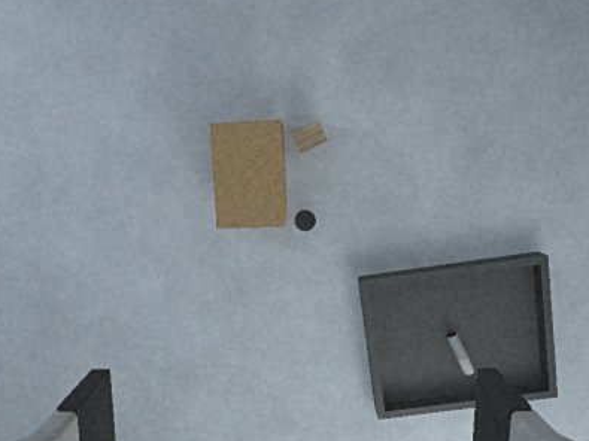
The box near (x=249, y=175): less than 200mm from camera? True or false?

false

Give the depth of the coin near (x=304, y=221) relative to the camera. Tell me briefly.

Relative to the camera, the coin near (x=304, y=221) sits at a depth of 422mm.

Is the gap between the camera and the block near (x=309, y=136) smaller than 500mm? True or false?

true

